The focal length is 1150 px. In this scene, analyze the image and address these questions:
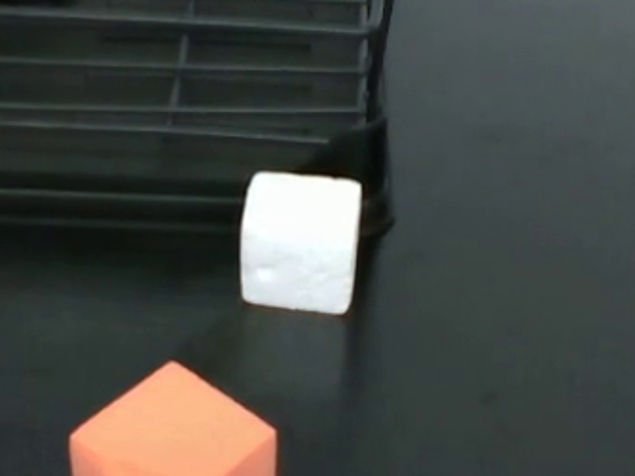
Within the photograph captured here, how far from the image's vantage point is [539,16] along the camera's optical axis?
536 millimetres

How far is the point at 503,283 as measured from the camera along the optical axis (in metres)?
0.39

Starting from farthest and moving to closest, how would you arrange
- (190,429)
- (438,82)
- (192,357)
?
1. (438,82)
2. (192,357)
3. (190,429)

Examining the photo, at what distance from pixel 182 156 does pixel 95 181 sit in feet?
0.11

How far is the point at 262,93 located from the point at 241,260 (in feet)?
0.35

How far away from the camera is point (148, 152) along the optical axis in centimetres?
40.5

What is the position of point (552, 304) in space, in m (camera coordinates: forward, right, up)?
(0.379, 0.076, -0.022)

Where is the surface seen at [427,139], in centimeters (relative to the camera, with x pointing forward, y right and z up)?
(45.2, 4.2, 3.8)

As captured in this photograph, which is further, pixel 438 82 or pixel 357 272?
pixel 438 82

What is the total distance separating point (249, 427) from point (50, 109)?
0.608 ft

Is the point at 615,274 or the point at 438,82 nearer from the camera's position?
the point at 615,274

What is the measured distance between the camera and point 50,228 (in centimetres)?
39.3

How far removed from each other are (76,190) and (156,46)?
100 millimetres

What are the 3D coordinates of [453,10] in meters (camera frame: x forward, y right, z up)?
(0.539, 0.062, 0.104)

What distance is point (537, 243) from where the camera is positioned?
40.4cm

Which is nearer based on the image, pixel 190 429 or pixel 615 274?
pixel 190 429

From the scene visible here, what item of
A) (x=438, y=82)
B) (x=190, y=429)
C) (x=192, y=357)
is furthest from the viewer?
(x=438, y=82)

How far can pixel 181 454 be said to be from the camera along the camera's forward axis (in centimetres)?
27.2

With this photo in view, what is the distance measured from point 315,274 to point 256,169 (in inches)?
2.15

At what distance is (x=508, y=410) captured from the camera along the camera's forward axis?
1.122 ft

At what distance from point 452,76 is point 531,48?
44 millimetres

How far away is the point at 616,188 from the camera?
432mm

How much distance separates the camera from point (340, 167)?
0.40 meters
